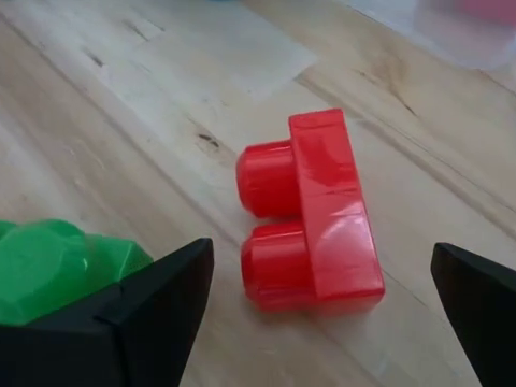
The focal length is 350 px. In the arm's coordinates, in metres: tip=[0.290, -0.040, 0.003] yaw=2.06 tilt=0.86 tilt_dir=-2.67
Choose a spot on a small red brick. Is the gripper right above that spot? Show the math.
Small red brick: pixel (313, 227)
Where the gripper would land: (325, 253)
Gap right in the image ≈ -0.005 m
Gap up in the image ≈ 0.004 m
Image right, in the arm's axes = (cos(yaw), sin(yaw)) = (cos(2.06), sin(2.06)) = (-0.470, 0.883)
Image up, in the arm's axes = (-sin(yaw), cos(yaw)) = (-0.883, -0.470)
Move = gap right × image right + gap up × image up = -0.005 × (-0.470, 0.883) + 0.004 × (-0.883, -0.470) = (-0.001, -0.006) m
New position = tip + move = (0.290, -0.040) + (-0.001, -0.006) = (0.289, -0.046) m
Length of the move = √((-0.001)² + (-0.006)²) = 0.006 m
Lined up (within 0.02 m)? 0.006 < 0.02, so yes
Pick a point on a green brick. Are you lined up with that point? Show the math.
Green brick: pixel (23, 270)
Where the gripper would land: (325, 253)
Gap right in the image ≈ -0.075 m
Gap up in the image ≈ -0.012 m
Image right, in the arm's axes = (cos(yaw), sin(yaw)) = (cos(2.06), sin(2.06)) = (-0.470, 0.883)
Image up, in the arm's axes = (-sin(yaw), cos(yaw)) = (-0.883, -0.470)
Move = gap right × image right + gap up × image up = -0.075 × (-0.470, 0.883) + (-0.012) × (-0.883, -0.470) = (0.046, -0.061) m
New position = tip + move = (0.290, -0.040) + (0.046, -0.061) = (0.336, -0.101) m
Length of the move = √(0.046² + (-0.061)²) = 0.076 m
Lined up (within 0.02 m)? 0.076 ≥ 0.02, so no
